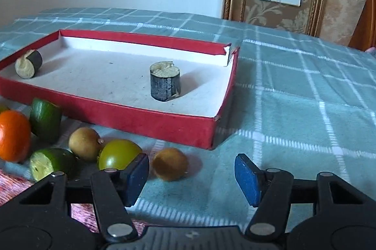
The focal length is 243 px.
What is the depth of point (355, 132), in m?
0.249
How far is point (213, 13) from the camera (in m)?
0.926
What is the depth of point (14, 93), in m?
0.235
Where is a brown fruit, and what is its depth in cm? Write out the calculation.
Pixel: (169, 164)
Opposite edges: (169, 147), (169, 181)
Apparent span = 181 - 147 = 34 px
Actual span ~ 2.6 cm
Distance from the camera = focal length * actual span / apparent span = 243 * 2.6 / 34 = 18.6 cm
